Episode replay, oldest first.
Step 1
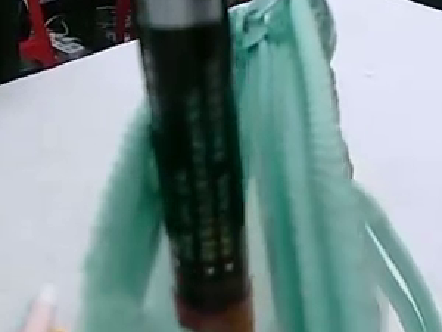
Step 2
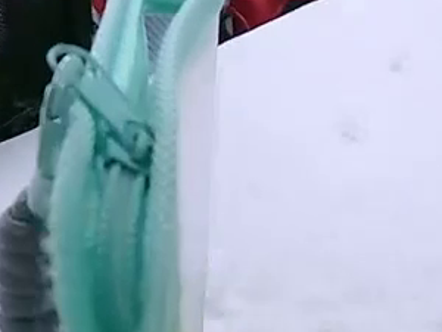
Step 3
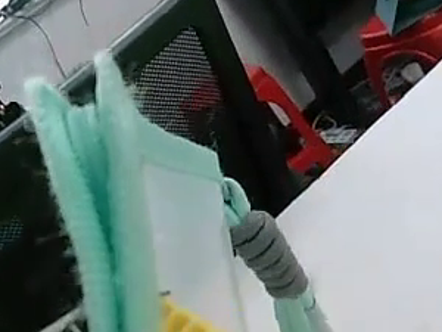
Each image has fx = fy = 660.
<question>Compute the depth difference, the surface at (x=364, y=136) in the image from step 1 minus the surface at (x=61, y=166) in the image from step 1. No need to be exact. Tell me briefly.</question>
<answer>11 cm, approximately.</answer>
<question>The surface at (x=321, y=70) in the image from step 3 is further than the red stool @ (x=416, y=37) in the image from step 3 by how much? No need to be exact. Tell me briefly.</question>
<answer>Something like 29 cm.</answer>
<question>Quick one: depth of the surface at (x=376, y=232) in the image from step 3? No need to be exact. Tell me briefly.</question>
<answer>48 cm from the camera.</answer>
